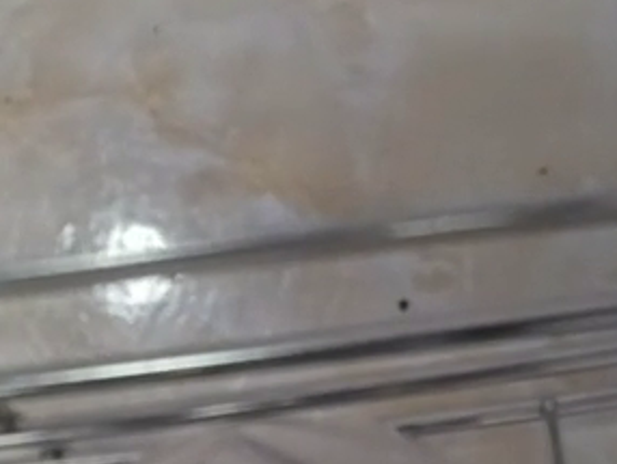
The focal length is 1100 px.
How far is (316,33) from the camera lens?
205mm

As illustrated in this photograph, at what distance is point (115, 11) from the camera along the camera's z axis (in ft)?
0.674

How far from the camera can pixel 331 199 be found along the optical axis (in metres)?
0.200

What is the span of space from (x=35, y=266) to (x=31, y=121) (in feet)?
0.090

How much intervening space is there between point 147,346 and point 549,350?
7.2 centimetres

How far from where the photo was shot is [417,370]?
196 mm

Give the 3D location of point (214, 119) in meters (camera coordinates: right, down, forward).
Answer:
(-0.017, -0.021, 0.202)

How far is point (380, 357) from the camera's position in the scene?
19.6 cm

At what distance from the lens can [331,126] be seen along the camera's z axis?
0.664ft

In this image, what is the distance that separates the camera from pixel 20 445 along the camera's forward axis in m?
0.193

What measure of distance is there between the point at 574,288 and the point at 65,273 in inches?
3.65

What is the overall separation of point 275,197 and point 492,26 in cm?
5.3

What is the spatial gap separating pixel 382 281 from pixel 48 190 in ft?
0.209

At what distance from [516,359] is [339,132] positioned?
5.2 centimetres

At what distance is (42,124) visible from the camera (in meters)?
0.202

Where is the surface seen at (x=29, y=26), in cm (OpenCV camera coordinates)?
(-5.4, -3.9, 20.5)

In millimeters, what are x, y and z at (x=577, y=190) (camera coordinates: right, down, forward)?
(50, -7, 201)

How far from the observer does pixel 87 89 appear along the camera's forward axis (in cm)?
20.3
